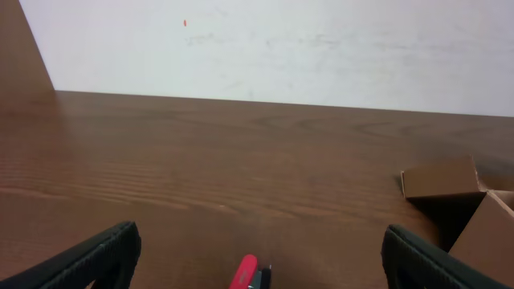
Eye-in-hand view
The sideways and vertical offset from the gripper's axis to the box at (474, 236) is 19 cm to the right and 10 cm down.
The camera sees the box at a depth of 22 cm.
